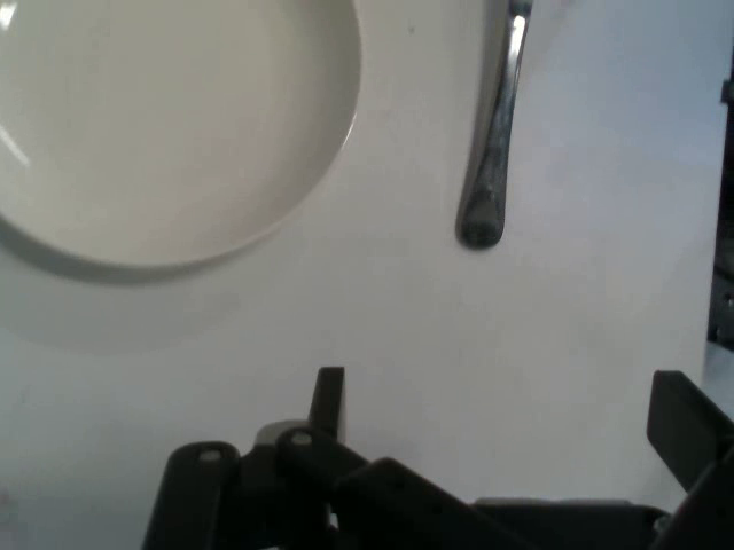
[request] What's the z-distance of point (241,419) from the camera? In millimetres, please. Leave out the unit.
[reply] 315
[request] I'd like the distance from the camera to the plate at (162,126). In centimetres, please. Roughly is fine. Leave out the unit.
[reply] 32
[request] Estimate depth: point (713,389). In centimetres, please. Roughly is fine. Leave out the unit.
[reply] 35
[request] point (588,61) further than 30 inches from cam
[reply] Nope
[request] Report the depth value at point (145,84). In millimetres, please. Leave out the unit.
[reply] 318
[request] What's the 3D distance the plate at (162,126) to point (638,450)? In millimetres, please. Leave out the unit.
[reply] 275
